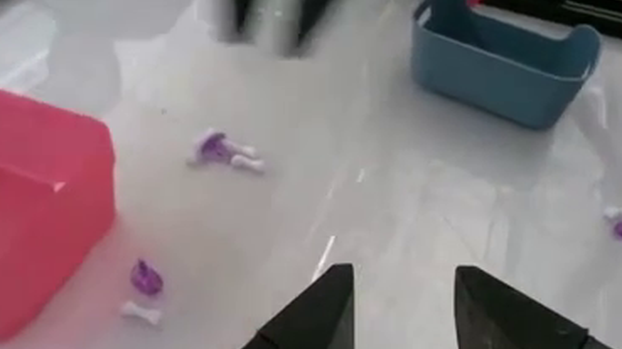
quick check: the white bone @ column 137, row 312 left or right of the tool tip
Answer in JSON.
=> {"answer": "left"}
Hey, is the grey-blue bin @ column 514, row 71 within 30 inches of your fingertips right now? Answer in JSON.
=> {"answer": true}
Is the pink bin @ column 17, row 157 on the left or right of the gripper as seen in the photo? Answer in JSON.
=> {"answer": "left"}
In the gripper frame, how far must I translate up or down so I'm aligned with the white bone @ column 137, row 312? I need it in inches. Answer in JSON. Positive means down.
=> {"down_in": 4.4}
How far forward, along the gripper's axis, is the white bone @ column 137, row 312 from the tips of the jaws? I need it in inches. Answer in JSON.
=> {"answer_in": 6.7}
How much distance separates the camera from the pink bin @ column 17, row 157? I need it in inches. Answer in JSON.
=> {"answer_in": 14.0}
